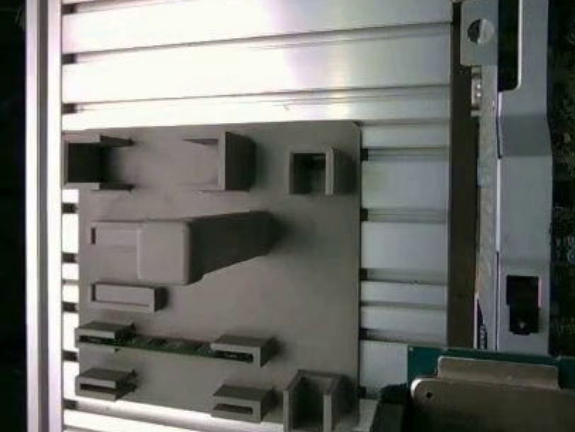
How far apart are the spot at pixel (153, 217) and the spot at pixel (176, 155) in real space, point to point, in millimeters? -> 45 mm.
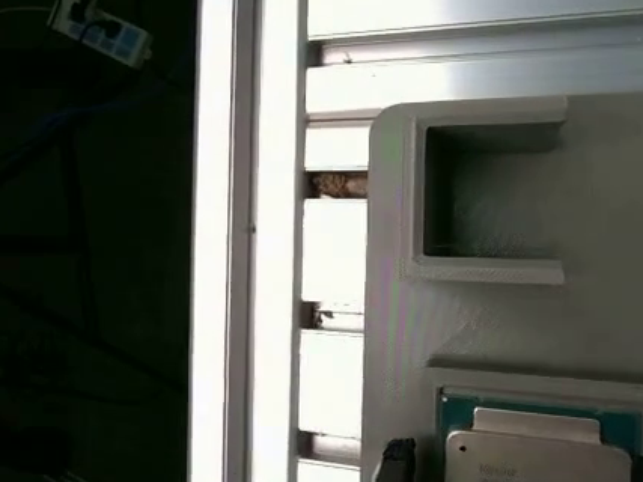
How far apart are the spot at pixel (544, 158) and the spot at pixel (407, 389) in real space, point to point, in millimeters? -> 64 mm.
